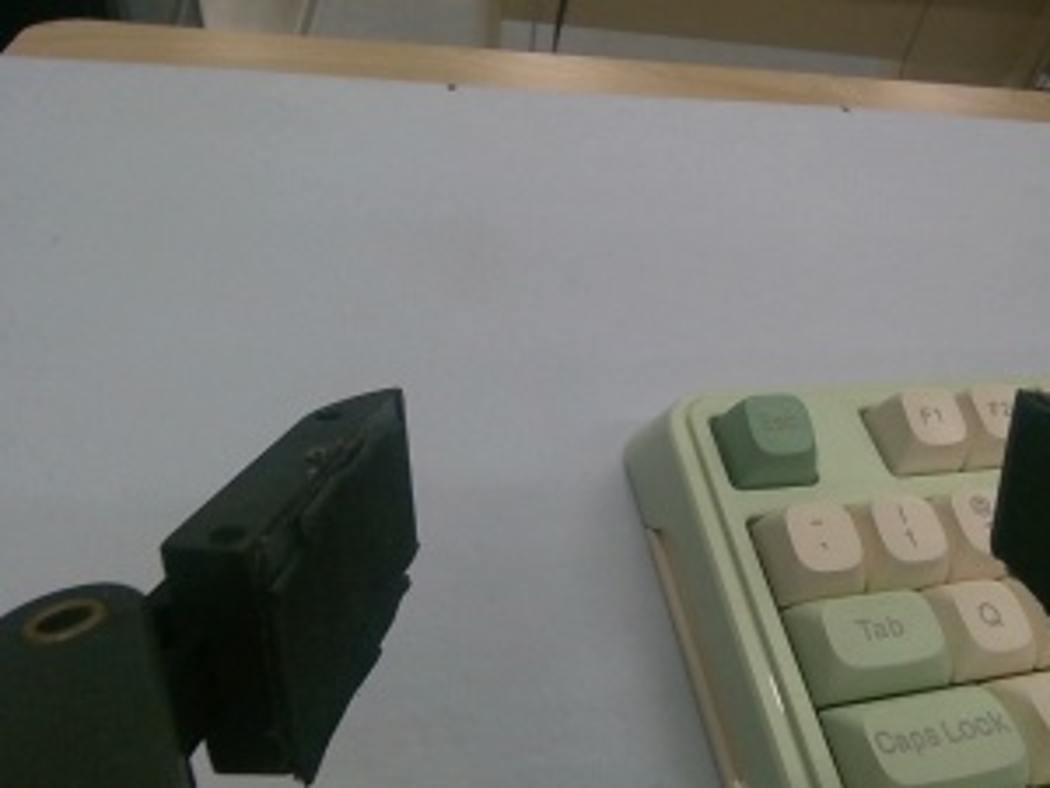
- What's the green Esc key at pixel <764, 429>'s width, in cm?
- 1.9 cm
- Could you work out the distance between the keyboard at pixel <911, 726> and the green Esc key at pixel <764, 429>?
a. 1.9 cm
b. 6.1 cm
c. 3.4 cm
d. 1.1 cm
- b
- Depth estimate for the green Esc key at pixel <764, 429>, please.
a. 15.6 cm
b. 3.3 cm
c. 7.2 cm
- a
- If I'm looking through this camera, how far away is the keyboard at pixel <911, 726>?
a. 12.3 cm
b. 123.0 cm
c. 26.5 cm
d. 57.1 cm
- a
